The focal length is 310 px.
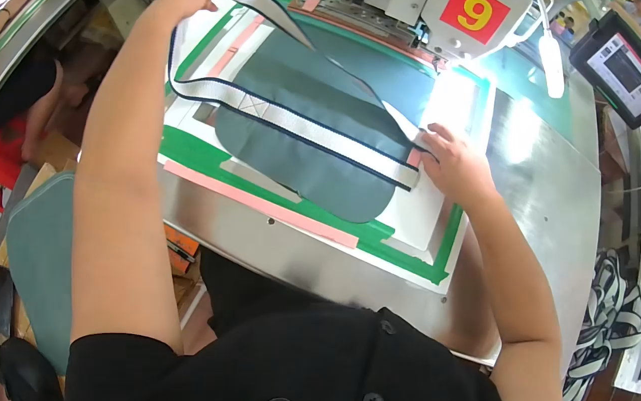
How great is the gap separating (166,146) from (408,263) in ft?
1.23

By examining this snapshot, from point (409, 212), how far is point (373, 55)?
0.27 m

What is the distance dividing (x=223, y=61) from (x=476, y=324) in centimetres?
57.1

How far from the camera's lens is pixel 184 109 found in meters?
0.42

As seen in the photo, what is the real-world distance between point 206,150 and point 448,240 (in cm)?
36.0

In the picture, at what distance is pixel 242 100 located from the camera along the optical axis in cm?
42.2

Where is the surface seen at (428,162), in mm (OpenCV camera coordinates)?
(152, -53, 415)

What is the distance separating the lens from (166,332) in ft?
0.61

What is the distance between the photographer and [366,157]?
1.396 ft

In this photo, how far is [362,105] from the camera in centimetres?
44.9

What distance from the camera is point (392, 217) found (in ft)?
1.35

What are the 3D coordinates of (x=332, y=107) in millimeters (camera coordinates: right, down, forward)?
(18, -136, 439)

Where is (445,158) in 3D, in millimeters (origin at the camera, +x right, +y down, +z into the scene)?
(162, -54, 374)

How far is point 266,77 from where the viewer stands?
0.43m

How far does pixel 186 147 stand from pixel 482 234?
41.0cm

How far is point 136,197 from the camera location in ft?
0.73

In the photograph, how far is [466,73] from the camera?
1.600 ft

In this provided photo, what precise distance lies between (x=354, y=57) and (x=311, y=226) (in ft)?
0.96
